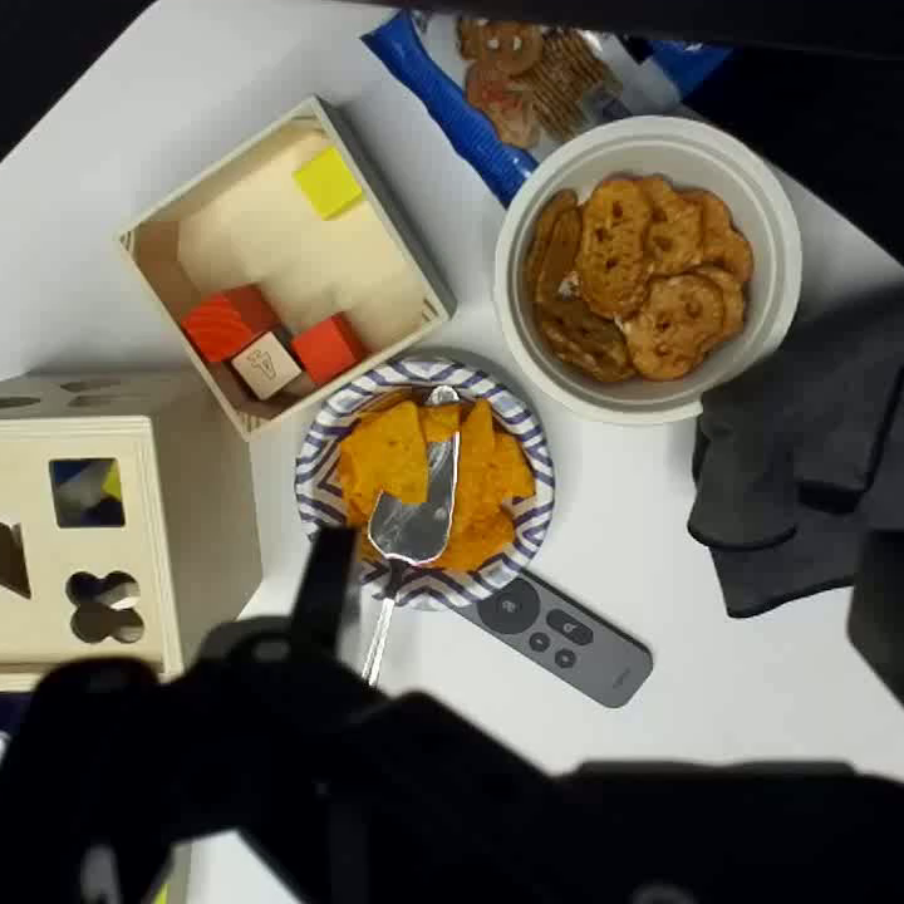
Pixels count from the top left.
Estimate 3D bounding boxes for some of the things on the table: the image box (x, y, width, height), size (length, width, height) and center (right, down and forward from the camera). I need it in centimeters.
white bowl: [492, 117, 310, 307], [15.4, 14.7, 5.3], [10.0, -9.8, 49.8] cm

